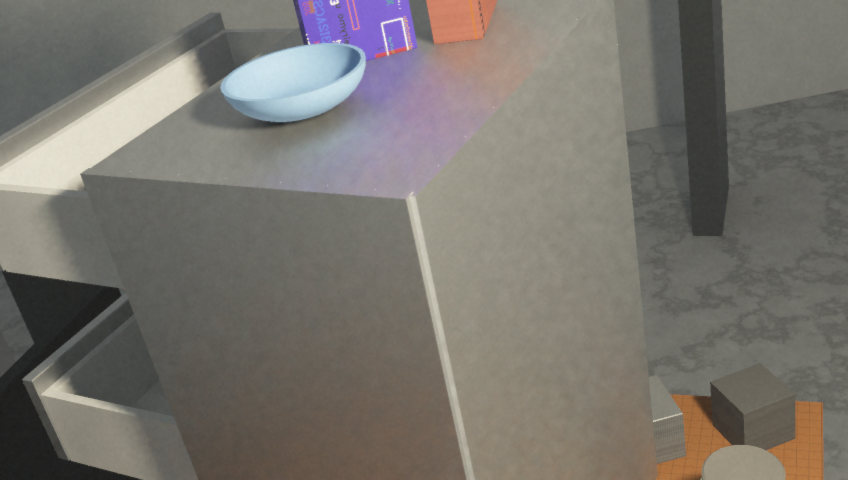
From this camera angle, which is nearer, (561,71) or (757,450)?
(561,71)

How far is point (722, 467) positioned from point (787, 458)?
0.553 feet

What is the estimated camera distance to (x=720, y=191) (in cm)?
270.3

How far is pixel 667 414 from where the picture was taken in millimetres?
1020

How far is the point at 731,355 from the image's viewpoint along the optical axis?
7.665 ft

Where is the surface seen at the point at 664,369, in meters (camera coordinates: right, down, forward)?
(0.545, 0.293, 2.337)

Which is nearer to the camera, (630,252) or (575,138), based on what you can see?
(575,138)

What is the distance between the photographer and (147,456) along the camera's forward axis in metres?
0.826

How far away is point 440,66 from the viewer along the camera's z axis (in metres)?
0.705

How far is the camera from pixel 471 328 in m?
0.618

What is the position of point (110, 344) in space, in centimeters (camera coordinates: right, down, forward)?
(-27.5, 9.2, 90.5)

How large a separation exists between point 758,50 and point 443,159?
2.998 meters

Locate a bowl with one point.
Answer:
[295, 79]

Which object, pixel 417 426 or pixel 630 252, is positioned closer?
pixel 417 426

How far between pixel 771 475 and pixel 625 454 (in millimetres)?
126

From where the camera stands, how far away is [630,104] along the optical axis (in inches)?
133.13

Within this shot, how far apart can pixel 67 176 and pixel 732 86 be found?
2.905m

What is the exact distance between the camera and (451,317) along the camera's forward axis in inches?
23.35
